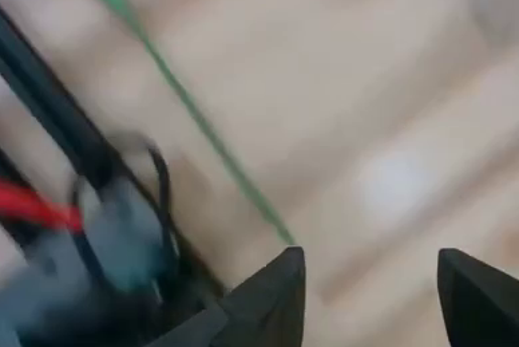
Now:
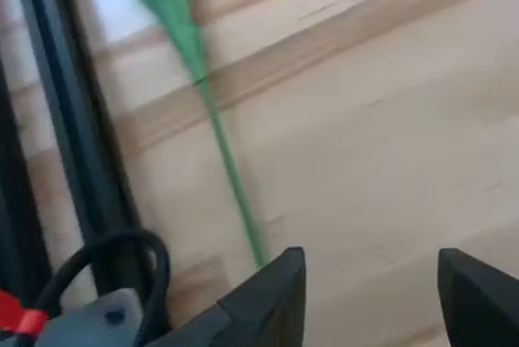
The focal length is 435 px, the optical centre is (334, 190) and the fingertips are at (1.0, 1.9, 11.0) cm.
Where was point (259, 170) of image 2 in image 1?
[191, 73]
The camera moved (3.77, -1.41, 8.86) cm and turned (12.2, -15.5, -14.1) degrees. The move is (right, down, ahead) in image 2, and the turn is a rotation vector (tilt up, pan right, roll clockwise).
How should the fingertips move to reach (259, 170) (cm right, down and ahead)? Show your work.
Same point in image 1: (191, 73)
Lens distortion: small
With the camera's turn undone = (191, 73) rotated by (-12.2, 15.5, 14.1) degrees = (335, 156)
Parallax in x = 335 − 259 = 76 px
Pixels from centre = 335 − 334 = 1 px
Depth = (focal length × move right − pixels from centre × move ahead) ÷ parallax = (435 × 3.77 − 1 × 8.86) ÷ 76 = (1639.95 − 8.86) ÷ 76 = 1631.09 ÷ 76 = 21.5 cm
Right of the camera = (x − centre x) × depth ÷ focal length = (259 − 334) × 21.5 ÷ 435 = -3.7 cm
Down from the camera = (y − centre y) × depth ÷ focal length = (170 − 190) × 21.5 ÷ 435 = -1.0 cm
Offset = (right, down, depth) − fingertips = (-3.7, -1.0, 21.5) − (1.0, 1.9, 11.0) = (-4.7, -2.9, 10.5) cm
Would closing now pinch that exact spot? no
